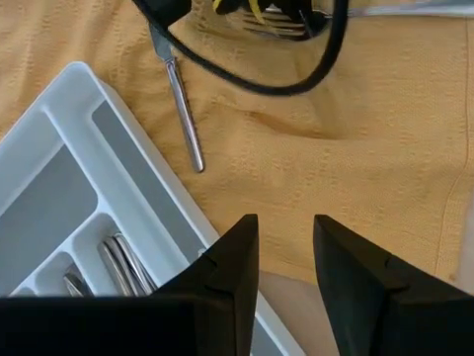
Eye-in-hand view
Tell me the along-axis distance from the gripper's tips to the thin knife near (160, 43). Round it.
Answer: I'd say 25 cm.
Q: lateral offset of the thin knife near (160, 43) from the end effector's fingertips. Round it.
Answer: That's 11 cm to the left.
Before grasping, in my camera's picture, do I need to go up or down to point straight at the thin knife near (160, 43)?
Answer: Up, in the image.
